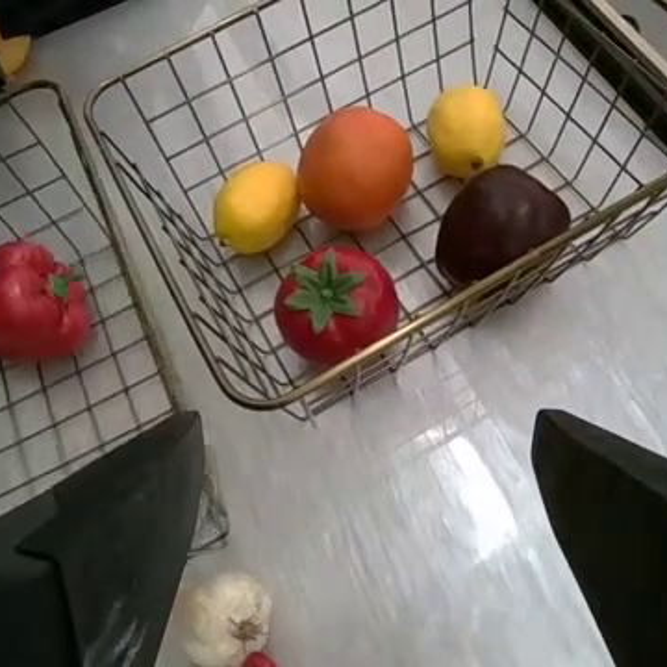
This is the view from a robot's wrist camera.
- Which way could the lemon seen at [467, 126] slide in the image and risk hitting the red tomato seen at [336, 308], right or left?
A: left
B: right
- A
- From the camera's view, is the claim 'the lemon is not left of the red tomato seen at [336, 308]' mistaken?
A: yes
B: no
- B
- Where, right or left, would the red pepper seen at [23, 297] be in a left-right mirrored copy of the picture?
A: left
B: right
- B
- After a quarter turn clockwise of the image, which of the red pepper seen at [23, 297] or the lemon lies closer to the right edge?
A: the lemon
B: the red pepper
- A
